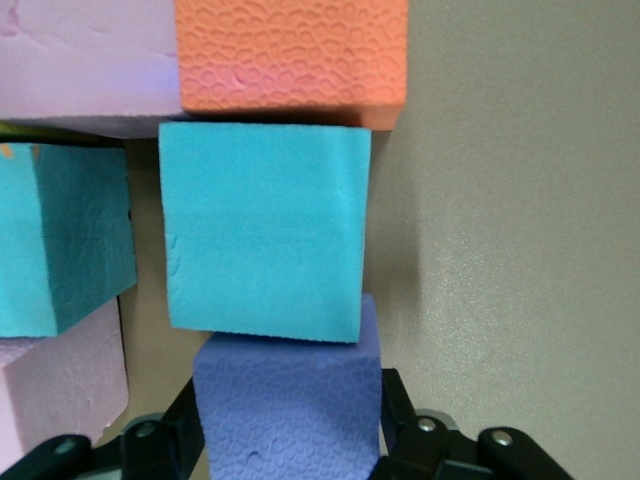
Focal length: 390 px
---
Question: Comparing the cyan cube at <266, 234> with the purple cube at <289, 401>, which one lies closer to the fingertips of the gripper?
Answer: the purple cube

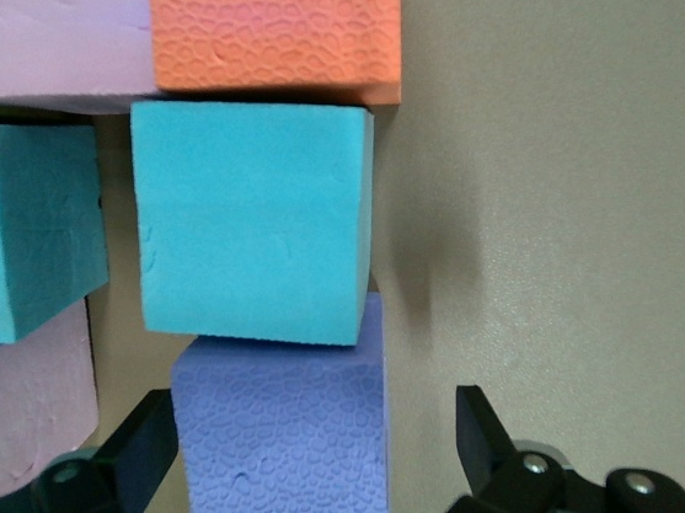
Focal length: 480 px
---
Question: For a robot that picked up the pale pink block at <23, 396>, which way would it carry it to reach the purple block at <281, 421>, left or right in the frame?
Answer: right

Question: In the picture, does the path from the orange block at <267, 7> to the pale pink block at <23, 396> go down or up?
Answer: down

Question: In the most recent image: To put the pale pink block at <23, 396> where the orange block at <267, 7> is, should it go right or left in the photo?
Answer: right

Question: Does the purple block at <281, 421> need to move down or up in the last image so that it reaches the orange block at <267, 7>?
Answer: up

